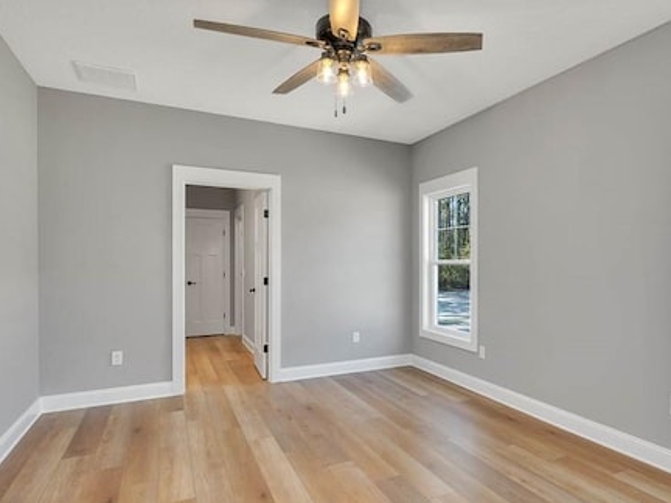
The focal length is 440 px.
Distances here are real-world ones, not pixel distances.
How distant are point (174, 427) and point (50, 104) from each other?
2.81 m

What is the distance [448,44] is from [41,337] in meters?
3.83

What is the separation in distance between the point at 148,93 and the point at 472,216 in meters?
3.04

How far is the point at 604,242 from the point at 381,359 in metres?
2.90

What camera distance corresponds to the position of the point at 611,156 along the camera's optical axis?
107 inches

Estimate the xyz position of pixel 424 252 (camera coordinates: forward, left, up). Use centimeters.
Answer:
(501, -106, -1)

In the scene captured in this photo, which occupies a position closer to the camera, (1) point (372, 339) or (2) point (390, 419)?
(2) point (390, 419)

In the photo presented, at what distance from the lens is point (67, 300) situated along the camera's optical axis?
13.1 ft

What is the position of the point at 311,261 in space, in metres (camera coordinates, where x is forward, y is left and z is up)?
(4.79, 0.22, -0.12)

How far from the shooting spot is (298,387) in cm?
436

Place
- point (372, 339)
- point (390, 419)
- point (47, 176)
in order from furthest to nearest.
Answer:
point (372, 339)
point (47, 176)
point (390, 419)

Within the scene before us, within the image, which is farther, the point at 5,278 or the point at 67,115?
the point at 67,115

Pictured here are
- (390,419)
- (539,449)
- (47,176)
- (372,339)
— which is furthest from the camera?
(372,339)

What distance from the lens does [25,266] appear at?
3.57m

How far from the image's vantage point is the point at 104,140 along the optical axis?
4.15 meters

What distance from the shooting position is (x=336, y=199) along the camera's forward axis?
4.89 meters

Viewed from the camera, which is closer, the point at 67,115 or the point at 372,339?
the point at 67,115

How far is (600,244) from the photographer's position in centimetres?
277

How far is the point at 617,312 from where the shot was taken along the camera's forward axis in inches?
104

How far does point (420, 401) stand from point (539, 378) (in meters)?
1.06

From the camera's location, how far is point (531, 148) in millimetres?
3390

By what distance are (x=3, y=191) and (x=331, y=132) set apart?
9.39 feet

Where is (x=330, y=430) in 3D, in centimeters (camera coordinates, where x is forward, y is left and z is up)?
(321, 2, -132)
